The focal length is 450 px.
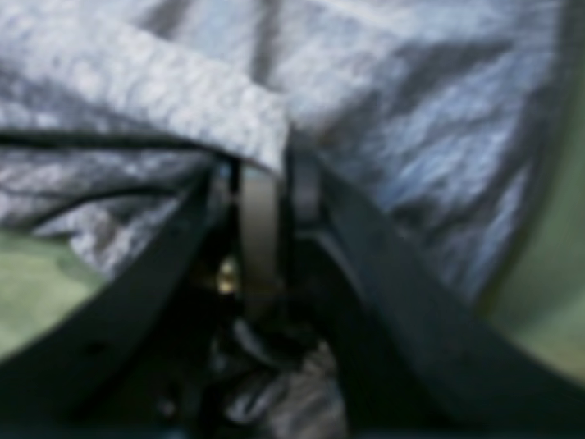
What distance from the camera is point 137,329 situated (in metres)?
0.061

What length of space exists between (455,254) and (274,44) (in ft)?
0.279

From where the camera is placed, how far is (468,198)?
0.137m

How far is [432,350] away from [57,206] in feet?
0.365

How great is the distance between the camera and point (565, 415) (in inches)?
1.96

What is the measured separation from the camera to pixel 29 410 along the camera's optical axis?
4.7 cm

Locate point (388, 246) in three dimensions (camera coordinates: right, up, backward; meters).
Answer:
(0.016, -0.004, -0.078)

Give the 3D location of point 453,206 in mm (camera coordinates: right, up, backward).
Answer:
(48, 4, -137)

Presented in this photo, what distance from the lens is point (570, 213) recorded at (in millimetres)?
159

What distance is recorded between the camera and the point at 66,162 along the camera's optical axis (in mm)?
123

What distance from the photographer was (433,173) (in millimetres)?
137

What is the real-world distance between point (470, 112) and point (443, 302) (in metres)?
0.093

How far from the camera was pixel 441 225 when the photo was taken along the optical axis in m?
0.138

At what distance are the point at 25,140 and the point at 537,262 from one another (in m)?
0.166

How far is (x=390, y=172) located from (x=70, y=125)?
93 mm

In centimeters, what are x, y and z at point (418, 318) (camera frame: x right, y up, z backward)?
(1.7, -1.3, -6.3)

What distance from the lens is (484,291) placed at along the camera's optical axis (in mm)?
152

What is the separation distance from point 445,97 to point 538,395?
0.108 metres
